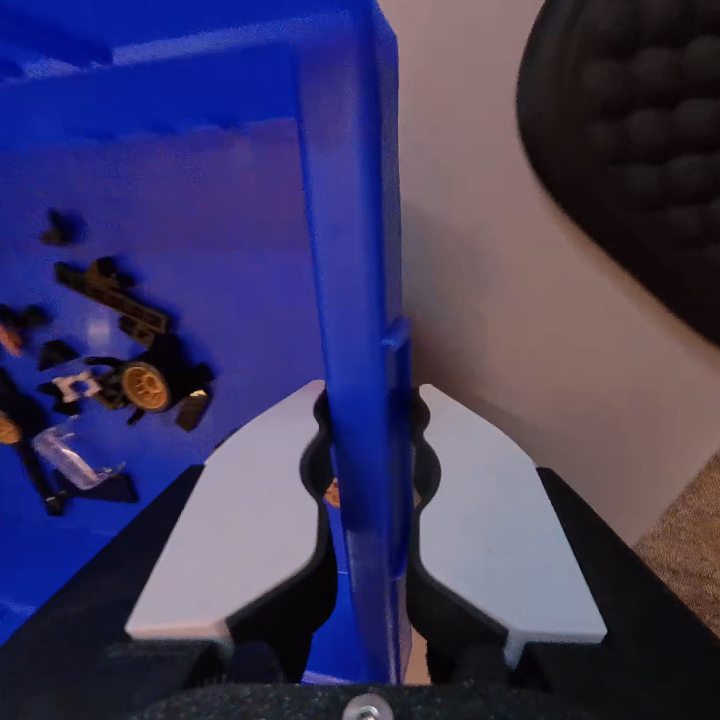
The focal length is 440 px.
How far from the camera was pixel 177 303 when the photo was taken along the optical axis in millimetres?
190

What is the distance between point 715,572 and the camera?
1.079 metres

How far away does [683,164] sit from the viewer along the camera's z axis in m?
0.161

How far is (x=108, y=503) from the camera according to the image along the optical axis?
9.38 inches

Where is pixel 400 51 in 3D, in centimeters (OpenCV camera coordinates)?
(1.6, -10.8, 17.7)

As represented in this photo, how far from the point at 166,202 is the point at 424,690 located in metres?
0.179

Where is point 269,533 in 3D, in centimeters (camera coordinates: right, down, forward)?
(-1.6, 3.2, 7.4)

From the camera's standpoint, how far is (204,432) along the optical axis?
20.9 centimetres

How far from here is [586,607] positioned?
0.060 metres

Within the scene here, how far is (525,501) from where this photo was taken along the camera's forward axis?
80 millimetres

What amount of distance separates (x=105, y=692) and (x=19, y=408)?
0.222 metres

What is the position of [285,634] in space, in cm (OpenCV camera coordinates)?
(-1.2, 4.5, 6.5)

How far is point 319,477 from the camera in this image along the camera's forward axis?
0.101 m

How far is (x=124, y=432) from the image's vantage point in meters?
0.222

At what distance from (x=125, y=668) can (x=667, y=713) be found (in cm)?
6.9
